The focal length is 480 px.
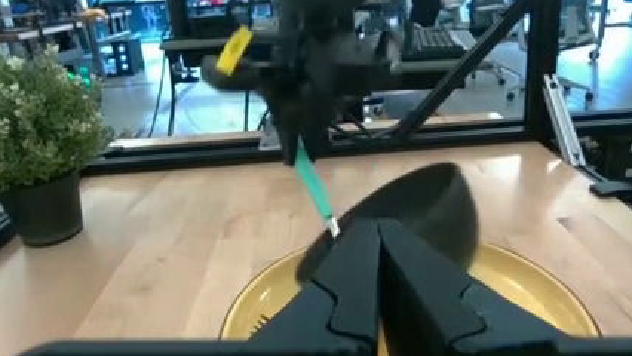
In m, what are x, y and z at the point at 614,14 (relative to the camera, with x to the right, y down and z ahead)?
(2.629, -1.440, 4.034)

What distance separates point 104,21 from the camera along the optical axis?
185.70 inches

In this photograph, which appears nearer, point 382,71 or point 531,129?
point 382,71

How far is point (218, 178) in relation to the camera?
712mm

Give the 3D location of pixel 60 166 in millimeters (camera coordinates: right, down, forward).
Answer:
(-264, -12, 505)

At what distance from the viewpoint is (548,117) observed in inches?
28.56

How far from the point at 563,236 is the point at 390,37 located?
27.8 centimetres

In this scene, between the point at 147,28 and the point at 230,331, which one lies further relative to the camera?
the point at 147,28

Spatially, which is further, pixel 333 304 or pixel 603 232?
pixel 603 232

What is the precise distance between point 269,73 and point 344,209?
23.7cm

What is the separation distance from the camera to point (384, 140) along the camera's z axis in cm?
75.3

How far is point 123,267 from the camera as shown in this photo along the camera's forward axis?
0.50 meters

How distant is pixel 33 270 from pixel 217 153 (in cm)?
31.5

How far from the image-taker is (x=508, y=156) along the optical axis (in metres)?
0.70

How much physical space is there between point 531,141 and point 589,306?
1.365ft

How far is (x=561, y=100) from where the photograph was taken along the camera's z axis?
0.70 meters

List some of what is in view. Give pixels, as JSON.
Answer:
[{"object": "plate", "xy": [524, 297]}]

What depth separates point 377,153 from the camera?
752 millimetres
